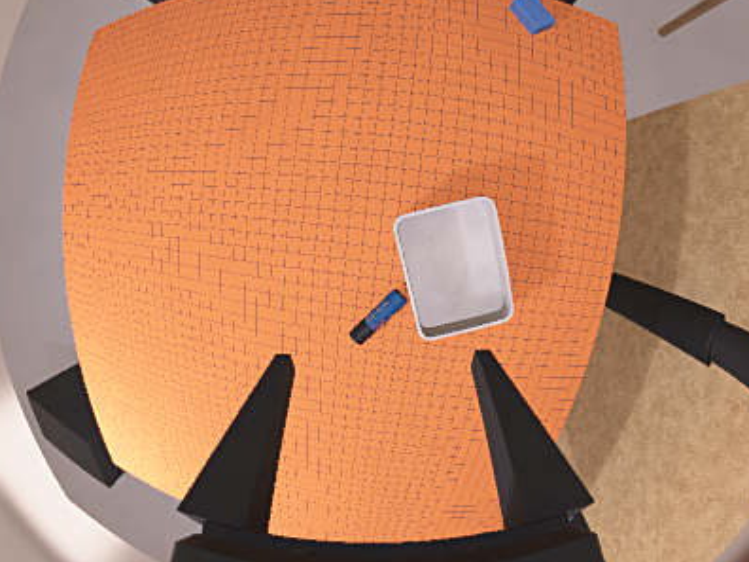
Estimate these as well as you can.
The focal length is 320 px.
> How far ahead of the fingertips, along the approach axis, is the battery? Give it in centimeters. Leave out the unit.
14.8
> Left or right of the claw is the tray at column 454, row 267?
right
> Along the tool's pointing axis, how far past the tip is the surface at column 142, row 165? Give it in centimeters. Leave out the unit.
25.1
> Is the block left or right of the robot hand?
right
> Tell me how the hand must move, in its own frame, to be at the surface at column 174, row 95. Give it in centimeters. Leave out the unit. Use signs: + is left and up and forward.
(24.6, 11.1, 27.8)
